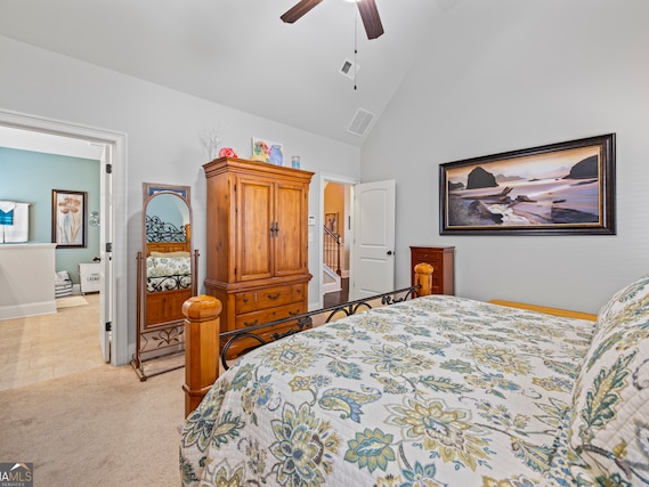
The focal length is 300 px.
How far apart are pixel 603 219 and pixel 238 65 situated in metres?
3.91

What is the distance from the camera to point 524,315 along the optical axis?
5.49 ft

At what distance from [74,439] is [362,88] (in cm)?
446

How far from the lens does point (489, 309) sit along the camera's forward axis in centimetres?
178

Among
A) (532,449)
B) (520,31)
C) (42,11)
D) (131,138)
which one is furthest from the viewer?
(520,31)

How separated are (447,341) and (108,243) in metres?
2.98

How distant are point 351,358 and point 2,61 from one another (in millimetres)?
3272

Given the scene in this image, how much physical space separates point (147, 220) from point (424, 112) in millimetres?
3666

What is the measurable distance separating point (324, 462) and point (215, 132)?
3.41 meters

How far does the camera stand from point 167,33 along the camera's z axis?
2.64 m

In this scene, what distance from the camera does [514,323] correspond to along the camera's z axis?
1.51 meters

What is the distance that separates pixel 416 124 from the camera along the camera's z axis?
4.26 m

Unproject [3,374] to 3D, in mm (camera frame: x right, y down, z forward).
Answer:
(-2707, 1108, 2571)

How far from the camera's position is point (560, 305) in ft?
10.4

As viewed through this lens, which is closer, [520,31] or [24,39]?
[24,39]

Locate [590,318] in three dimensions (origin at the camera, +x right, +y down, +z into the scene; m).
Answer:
(2.43, 0.69, 2.77)

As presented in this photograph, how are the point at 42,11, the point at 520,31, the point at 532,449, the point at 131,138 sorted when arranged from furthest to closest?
the point at 520,31, the point at 131,138, the point at 42,11, the point at 532,449

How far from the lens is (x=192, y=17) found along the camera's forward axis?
260 centimetres

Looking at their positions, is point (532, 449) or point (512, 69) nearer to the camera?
point (532, 449)

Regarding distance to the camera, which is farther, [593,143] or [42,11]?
[593,143]

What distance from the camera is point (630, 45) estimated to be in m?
2.79

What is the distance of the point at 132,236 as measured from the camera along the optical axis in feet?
9.42

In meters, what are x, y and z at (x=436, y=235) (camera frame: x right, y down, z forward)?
(1.52, -0.11, 4.13)
